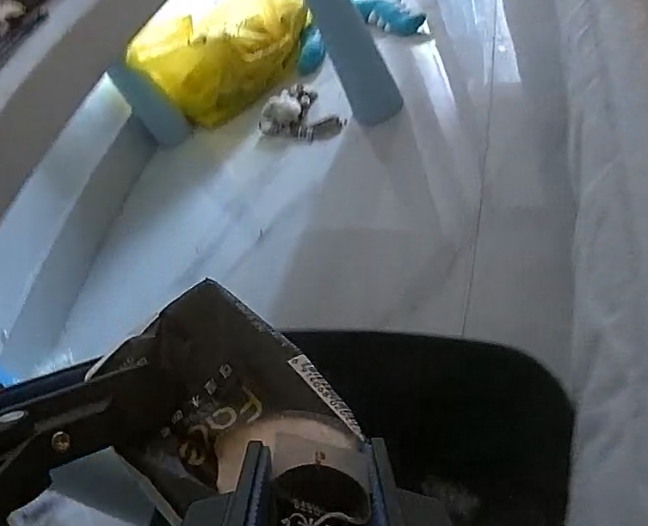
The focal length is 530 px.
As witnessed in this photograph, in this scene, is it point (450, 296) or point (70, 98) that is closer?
point (70, 98)

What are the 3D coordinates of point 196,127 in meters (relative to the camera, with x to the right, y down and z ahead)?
(-0.255, -0.278, 1.029)

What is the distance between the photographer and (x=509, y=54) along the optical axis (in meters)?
0.795

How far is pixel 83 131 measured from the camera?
3.013ft

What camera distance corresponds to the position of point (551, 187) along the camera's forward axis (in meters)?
0.616

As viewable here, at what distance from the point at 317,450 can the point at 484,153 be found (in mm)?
652

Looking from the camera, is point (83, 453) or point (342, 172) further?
point (342, 172)

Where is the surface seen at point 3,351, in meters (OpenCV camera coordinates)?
(-0.528, 0.134, 0.746)

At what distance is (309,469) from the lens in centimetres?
10.8

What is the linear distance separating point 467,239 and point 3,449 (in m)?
0.590

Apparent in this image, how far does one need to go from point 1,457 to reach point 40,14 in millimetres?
428

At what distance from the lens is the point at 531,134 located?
2.226ft

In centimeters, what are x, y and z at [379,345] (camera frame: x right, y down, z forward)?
(3.0, 4.4, 28.0)

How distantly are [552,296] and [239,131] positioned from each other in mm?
647

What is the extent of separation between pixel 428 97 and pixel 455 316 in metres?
0.398

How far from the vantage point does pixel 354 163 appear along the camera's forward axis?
0.783 meters

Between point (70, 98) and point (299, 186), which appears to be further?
point (299, 186)

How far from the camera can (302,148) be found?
2.790 feet

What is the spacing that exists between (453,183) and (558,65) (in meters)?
0.292

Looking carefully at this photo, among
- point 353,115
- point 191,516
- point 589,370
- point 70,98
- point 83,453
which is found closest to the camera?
point 191,516

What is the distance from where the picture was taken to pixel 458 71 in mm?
816

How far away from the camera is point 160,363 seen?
13.5cm

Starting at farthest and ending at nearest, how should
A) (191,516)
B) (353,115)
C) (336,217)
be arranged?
1. (353,115)
2. (336,217)
3. (191,516)
